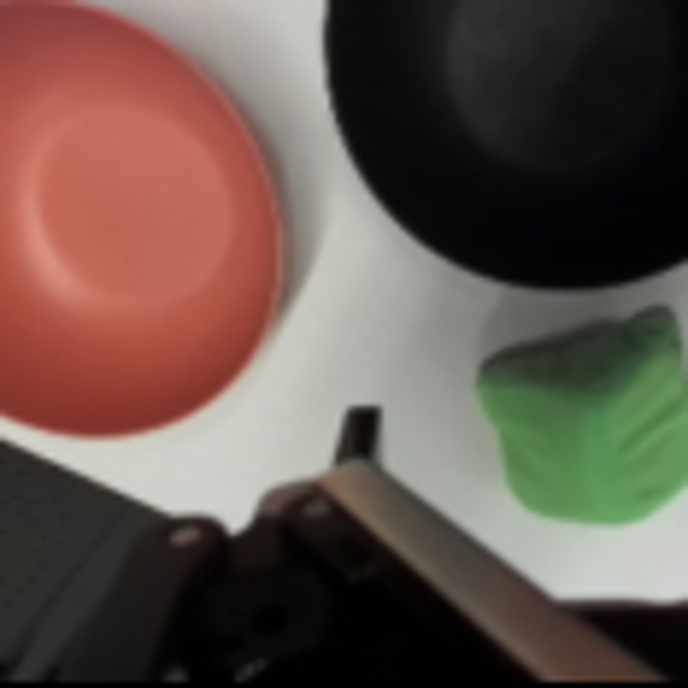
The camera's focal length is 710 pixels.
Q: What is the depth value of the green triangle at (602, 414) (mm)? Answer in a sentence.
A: The depth is 293 millimeters.
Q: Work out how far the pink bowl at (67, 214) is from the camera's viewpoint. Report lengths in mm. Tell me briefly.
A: Roughly 352 millimeters from the viewpoint.
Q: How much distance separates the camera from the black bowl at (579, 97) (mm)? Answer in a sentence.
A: The black bowl at (579, 97) sits about 293 millimeters away.
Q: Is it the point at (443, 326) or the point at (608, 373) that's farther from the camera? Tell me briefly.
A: Probably the point at (443, 326).
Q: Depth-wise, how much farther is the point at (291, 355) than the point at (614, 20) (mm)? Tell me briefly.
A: About 78 millimeters further away.
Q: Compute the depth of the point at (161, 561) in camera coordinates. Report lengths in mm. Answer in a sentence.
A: That's 99 millimeters.
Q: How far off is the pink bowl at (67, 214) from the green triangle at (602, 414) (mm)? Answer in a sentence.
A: I'd say 262 millimeters.
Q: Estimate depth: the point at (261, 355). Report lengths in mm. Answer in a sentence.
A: That's 362 millimeters.
